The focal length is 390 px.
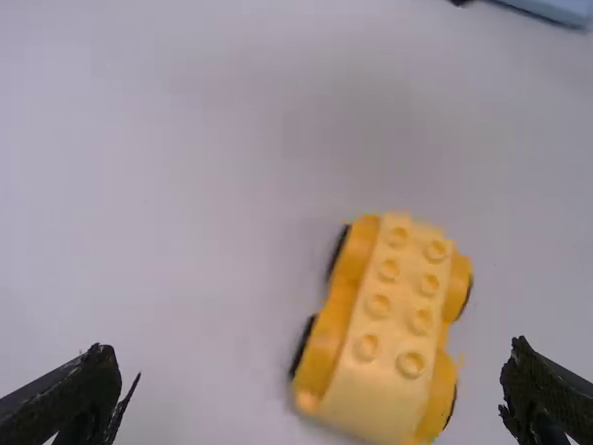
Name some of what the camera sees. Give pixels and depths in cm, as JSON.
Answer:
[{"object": "yellow plastic chassis", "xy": [391, 329], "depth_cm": 13.9}]

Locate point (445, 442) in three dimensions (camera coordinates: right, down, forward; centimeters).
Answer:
(6.0, 8.9, 15.5)

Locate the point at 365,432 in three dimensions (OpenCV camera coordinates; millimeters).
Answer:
(24, 72, 132)

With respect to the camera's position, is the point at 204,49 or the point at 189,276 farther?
the point at 204,49

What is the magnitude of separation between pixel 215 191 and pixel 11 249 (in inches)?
3.83

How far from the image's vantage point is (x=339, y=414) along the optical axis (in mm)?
133

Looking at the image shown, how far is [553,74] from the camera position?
30.7cm

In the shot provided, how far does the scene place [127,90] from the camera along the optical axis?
0.808 feet

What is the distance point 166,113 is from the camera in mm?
239

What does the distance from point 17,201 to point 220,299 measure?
0.11 m

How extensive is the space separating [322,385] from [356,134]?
0.16m

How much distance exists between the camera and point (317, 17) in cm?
31.4

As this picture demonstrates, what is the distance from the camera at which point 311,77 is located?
0.27 meters

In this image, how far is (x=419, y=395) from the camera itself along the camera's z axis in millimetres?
127

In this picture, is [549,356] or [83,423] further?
[549,356]

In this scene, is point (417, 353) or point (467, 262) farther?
point (467, 262)

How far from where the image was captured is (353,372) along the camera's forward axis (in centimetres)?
13.1

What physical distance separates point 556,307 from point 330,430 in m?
0.13
